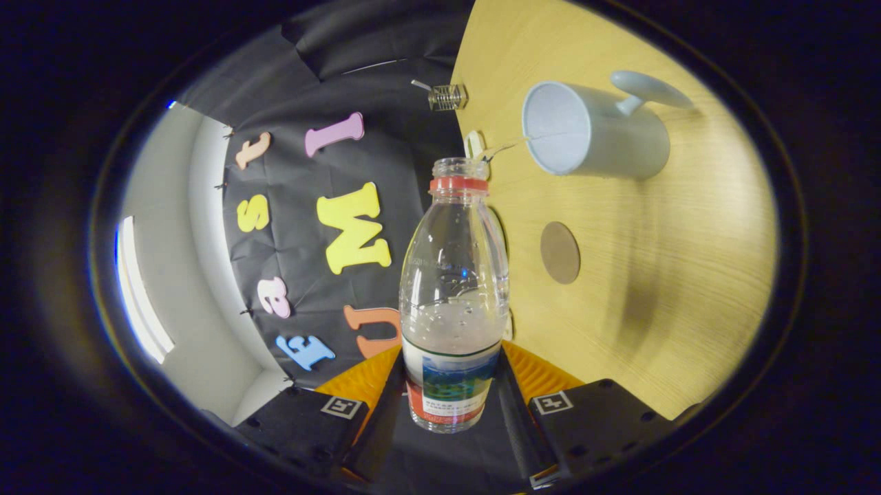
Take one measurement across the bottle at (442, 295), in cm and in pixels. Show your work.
Physical size ≈ 5.2 cm
Opposite edges: (400, 295), (508, 295)
Apparent size = 508 − 400 = 108 px
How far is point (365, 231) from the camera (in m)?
0.811
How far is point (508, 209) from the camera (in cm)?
49.9
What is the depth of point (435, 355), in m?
0.096
